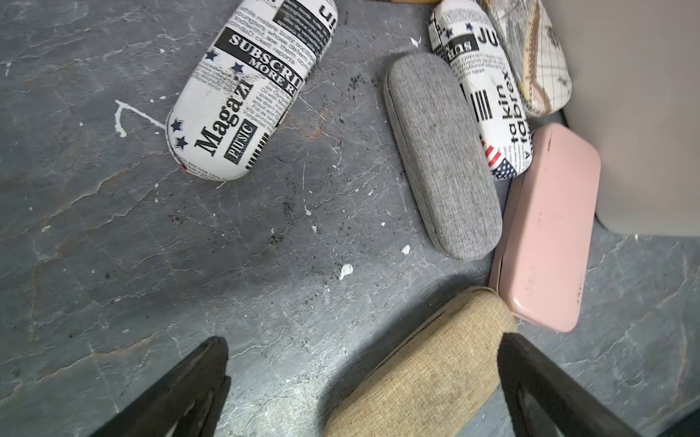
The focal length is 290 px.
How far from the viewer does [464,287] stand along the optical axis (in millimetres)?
243

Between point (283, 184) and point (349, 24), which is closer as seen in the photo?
point (283, 184)

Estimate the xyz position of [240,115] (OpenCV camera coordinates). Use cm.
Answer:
(-7.1, -6.4, 18.6)

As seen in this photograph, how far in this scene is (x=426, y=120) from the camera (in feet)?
0.688

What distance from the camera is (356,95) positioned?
0.780ft

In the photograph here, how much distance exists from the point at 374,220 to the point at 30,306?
219 millimetres

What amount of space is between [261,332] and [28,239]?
0.487 feet

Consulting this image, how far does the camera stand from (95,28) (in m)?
0.200

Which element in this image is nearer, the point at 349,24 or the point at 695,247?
the point at 349,24

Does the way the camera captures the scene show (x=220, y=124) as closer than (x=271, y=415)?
Yes

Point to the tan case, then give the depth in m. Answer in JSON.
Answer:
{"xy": [417, 375], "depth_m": 0.194}

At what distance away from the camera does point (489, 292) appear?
0.219 metres

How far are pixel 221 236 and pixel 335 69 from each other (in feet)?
0.507

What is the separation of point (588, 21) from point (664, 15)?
0.057 meters

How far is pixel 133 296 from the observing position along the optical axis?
193 millimetres

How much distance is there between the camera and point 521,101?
253 millimetres

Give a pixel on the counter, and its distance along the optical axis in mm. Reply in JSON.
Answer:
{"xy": [134, 261], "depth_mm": 195}

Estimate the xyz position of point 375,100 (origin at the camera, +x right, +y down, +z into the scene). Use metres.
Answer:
(0.022, -0.097, 0.241)

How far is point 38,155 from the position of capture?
18.8 centimetres
